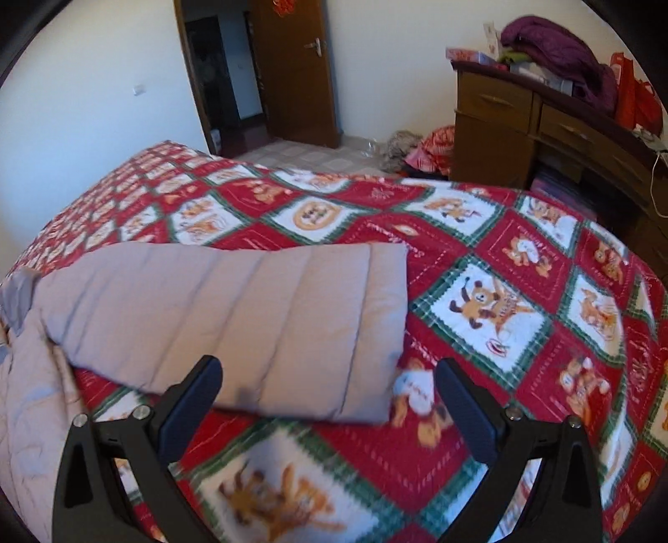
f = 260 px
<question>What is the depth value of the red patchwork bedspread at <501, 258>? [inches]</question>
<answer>It's about 8.4 inches away.</answer>
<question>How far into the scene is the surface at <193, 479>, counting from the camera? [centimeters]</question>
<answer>About 11.1 centimeters from the camera.</answer>
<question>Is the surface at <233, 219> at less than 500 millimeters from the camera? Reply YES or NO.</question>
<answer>YES.</answer>
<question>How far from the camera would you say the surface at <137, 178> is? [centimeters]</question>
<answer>Depth: 56.8 centimeters.</answer>
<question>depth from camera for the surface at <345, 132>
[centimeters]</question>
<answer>That's 187.8 centimeters.</answer>
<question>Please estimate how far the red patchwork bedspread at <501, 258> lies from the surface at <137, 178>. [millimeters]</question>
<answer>Looks like 865 millimeters.</answer>
